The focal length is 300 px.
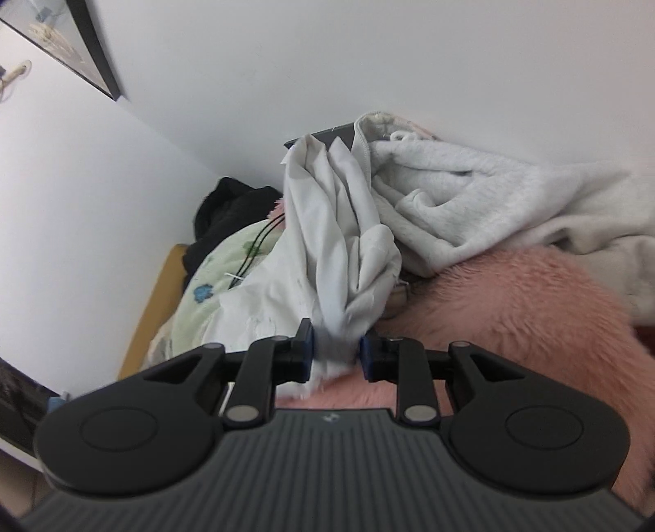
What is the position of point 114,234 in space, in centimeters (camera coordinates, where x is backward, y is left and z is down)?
(-113.3, 99.1, -7.7)

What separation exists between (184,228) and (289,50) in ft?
3.957

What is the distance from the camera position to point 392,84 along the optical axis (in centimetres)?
24.6

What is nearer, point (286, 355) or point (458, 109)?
point (286, 355)

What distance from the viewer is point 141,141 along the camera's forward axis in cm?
111.1

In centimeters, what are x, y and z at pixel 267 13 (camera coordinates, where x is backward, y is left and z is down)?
(-22.7, 6.4, -23.5)

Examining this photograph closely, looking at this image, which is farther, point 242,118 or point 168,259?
point 168,259

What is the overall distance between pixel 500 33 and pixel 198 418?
0.233m

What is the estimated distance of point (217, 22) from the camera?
0.265 metres

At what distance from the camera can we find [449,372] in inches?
3.26

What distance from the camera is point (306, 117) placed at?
1.301 feet

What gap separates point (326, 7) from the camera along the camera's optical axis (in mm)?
194

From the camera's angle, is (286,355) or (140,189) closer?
(286,355)

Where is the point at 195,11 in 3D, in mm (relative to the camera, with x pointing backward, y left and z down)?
(-255, 166, -292)

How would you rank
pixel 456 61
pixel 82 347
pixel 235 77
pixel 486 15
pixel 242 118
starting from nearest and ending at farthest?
pixel 486 15, pixel 456 61, pixel 235 77, pixel 242 118, pixel 82 347

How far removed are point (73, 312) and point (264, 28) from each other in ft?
5.055

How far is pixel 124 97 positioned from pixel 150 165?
39.8 cm

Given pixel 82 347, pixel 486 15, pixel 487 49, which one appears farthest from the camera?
pixel 82 347

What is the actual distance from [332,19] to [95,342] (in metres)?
1.648

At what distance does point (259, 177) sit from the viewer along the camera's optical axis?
2.847ft

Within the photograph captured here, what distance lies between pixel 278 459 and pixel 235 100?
535 millimetres

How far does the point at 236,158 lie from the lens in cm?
82.3

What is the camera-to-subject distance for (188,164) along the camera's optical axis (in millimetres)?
1246
